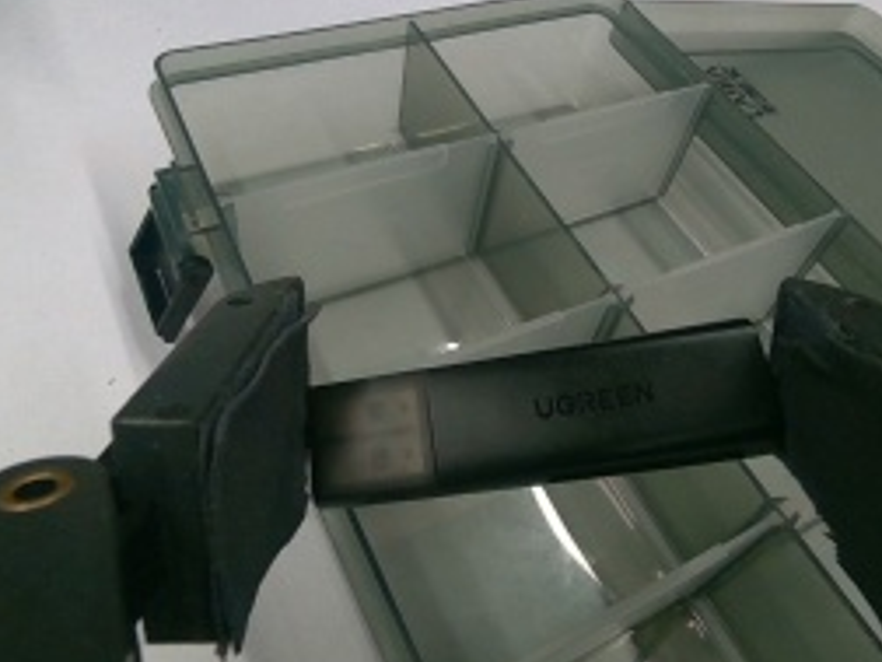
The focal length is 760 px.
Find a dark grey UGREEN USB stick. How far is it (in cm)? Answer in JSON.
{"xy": [652, 401], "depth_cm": 8.4}
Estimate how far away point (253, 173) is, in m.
0.203
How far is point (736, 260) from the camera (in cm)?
16.0
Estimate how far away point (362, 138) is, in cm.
21.5
